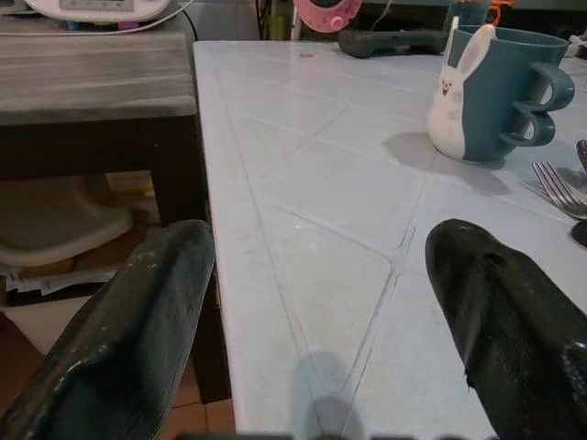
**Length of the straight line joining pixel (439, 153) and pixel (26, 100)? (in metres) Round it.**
0.42 m.

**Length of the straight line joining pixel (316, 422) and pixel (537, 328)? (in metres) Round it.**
0.09 m.

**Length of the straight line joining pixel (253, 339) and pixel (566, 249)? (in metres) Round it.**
0.19 m.

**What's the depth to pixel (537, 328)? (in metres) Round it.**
0.06 m.

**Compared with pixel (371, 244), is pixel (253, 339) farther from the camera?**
No.

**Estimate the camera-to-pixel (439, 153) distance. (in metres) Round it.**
0.32 m.

